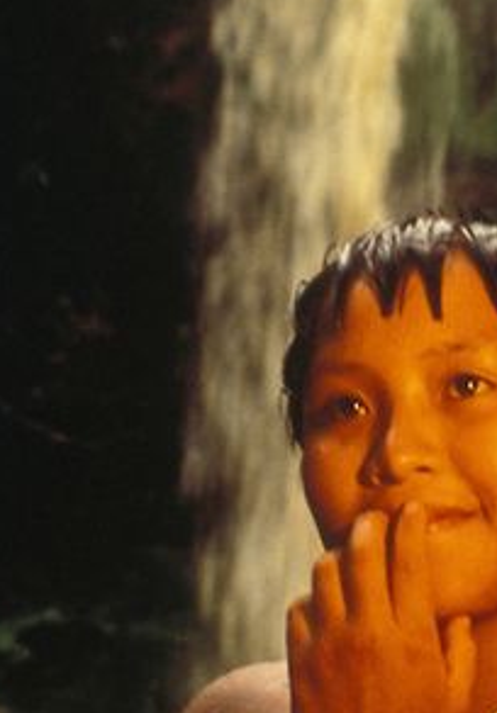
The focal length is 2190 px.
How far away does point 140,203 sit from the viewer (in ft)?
33.2

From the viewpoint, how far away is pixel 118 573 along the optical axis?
1032 centimetres

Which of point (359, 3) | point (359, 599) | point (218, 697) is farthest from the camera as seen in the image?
point (359, 3)

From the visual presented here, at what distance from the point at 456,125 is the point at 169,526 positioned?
90.6 inches

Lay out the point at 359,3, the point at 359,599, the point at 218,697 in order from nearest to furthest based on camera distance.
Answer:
the point at 359,599 → the point at 218,697 → the point at 359,3

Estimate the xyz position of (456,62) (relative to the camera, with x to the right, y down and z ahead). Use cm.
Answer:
(90, -128, 944)

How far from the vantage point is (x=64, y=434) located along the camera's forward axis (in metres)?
10.4

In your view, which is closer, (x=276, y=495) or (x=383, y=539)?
(x=383, y=539)

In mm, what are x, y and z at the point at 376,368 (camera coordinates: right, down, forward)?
(69, 7, 1187)

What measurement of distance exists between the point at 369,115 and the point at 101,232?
1576 millimetres

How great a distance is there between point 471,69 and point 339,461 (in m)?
8.41

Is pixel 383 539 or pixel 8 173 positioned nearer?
pixel 383 539

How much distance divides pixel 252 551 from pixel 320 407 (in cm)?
827

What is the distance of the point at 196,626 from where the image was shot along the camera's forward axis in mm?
9618

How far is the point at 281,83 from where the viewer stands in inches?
372

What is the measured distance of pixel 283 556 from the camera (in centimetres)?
926

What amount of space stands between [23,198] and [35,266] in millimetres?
325

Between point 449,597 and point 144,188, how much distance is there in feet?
29.5

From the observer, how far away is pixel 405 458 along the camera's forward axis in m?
1.14

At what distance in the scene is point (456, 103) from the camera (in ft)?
30.9

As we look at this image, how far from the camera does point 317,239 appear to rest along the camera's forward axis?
9284mm

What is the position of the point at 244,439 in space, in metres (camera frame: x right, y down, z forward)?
(-0.02, 0.36, 9.68)
